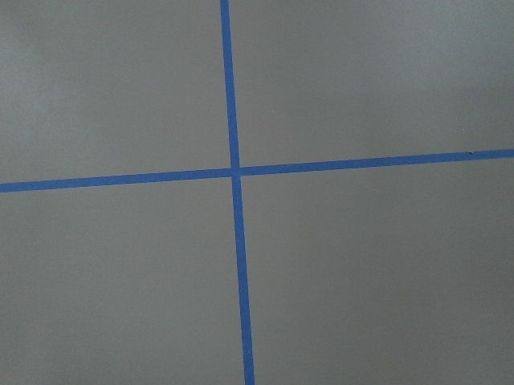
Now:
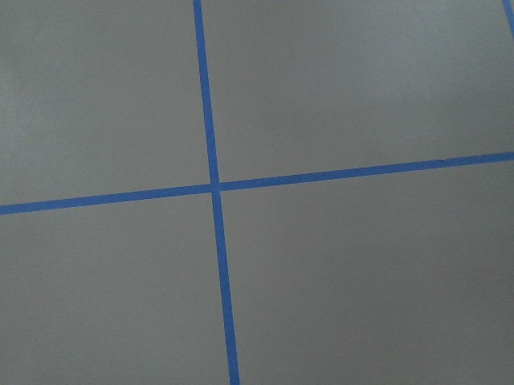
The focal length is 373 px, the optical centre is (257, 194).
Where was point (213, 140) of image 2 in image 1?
[235, 124]
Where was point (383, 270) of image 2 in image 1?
[405, 263]
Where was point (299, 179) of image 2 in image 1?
[321, 166]
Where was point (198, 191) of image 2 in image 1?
[218, 175]
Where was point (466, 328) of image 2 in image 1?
[487, 326]
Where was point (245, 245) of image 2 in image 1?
[264, 231]
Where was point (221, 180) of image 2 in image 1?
[241, 165]
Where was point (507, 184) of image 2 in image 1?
out of view
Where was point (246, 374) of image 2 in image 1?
[260, 361]
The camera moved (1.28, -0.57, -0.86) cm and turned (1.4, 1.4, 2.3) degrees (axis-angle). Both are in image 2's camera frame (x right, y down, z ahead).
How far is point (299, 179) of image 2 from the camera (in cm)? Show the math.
Same point in image 1: (321, 166)
Lens distortion: small
Corrected for the turn = (321, 166) rotated by (-1.4, -1.4, -2.3) degrees = (311, 173)
Disparity in x = 311 − 299 = 12 px
Pixels from centre = 311 − 257 = 54 px
Depth = (focal length × move right − pixels from centre × move ahead) ÷ disparity = (373 × 1.28 − 54 × (-0.86)) ÷ 12 = (477.44 − (-46.44)) ÷ 12 = 523.88 ÷ 12 = 43.7 cm
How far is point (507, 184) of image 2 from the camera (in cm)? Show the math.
Same point in image 1: out of view, so can't triangulate
Depth ≈ 43.4 cm
